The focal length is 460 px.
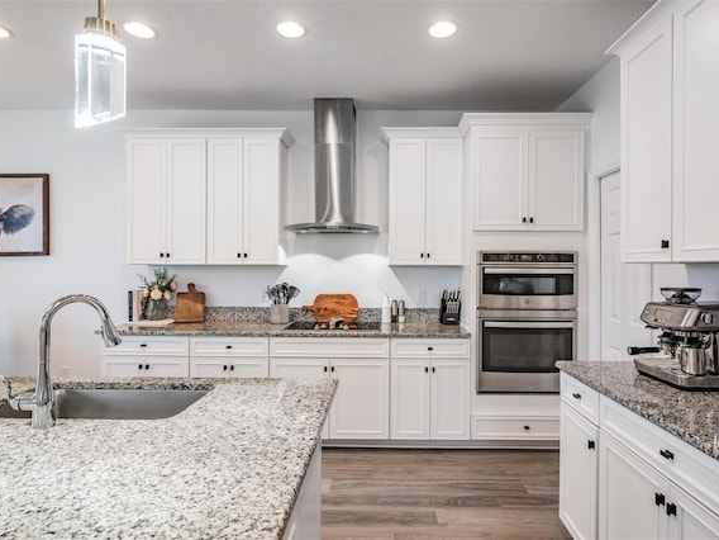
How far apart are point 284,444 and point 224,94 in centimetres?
323

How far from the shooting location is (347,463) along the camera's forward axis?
10.6 feet

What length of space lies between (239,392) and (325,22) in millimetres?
2022

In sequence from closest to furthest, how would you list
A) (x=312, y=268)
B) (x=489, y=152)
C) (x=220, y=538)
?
1. (x=220, y=538)
2. (x=489, y=152)
3. (x=312, y=268)

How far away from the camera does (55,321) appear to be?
4.22m

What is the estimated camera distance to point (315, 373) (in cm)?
342

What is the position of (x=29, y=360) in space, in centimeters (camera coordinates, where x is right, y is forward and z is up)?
(-290, 421, -80)

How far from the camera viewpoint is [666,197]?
6.25 ft

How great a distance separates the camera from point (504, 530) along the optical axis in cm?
238

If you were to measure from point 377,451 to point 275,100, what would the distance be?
2.86 meters

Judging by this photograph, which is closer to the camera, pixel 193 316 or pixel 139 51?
pixel 139 51

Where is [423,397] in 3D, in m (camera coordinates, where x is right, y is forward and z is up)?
(0.47, 3.41, -0.94)

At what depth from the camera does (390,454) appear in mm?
3367

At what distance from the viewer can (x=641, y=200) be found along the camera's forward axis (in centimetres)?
209

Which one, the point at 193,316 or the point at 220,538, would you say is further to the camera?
the point at 193,316

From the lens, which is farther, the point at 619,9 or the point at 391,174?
the point at 391,174

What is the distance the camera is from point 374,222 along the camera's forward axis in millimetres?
4029

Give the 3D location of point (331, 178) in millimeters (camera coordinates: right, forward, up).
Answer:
(-228, 3769, 743)

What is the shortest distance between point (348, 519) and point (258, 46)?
2.79 meters

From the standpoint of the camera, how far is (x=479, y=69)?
3.12 m

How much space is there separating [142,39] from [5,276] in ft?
8.81

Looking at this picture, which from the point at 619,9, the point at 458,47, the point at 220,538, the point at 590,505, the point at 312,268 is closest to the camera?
the point at 220,538

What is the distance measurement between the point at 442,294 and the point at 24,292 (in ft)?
12.0
